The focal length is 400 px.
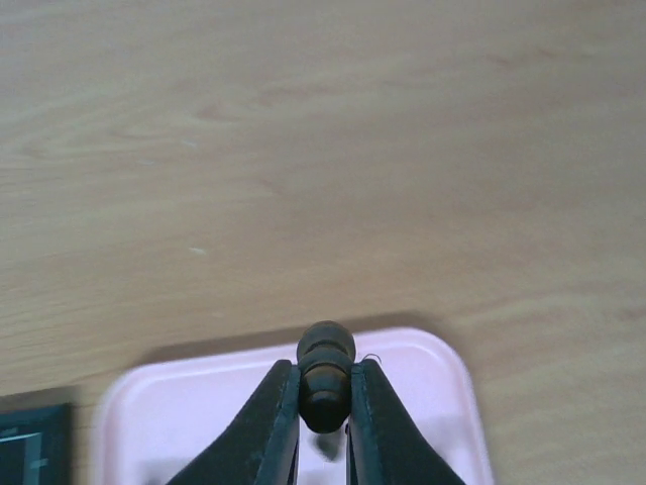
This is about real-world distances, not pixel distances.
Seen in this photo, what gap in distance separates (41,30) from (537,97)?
1.357 feet

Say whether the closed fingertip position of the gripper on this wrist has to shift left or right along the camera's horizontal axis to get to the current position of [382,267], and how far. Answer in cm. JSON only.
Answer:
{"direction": "right", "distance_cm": 3.7}

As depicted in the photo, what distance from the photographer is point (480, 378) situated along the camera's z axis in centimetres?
23.3

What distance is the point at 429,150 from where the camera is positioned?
0.277m

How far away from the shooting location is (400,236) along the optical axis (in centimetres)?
26.2

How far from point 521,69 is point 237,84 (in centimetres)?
21.3

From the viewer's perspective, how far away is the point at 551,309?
0.239 m

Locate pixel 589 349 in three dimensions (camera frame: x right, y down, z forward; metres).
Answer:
(0.157, 0.063, 0.231)

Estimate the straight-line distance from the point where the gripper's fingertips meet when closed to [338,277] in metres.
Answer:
0.164

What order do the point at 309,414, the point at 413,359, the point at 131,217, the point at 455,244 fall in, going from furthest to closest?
the point at 131,217, the point at 455,244, the point at 413,359, the point at 309,414

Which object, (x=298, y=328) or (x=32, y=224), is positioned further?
(x=32, y=224)

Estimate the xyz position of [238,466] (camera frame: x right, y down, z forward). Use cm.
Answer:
(-1.1, 2.9, 5.1)

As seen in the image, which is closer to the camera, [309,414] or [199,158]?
[309,414]

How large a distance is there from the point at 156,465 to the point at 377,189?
8.71 inches

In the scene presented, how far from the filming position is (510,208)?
25.9cm

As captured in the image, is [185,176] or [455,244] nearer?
[455,244]

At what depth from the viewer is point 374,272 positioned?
0.257 metres

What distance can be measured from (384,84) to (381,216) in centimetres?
10.5

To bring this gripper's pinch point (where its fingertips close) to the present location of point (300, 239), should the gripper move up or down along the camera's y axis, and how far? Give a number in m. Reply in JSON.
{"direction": "up", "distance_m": 0.035}

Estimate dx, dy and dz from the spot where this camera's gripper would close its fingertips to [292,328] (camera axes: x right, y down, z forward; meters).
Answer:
(-0.021, 0.022, 0.157)

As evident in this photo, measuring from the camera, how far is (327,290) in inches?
10.10

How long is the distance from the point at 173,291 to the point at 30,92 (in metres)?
0.221

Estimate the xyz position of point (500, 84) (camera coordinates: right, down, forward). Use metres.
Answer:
(0.129, -0.114, 0.286)

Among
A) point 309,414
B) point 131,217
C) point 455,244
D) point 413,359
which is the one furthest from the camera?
point 131,217

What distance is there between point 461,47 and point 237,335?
265mm

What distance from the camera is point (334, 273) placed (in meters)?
0.259

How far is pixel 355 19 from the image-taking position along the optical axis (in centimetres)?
31.4
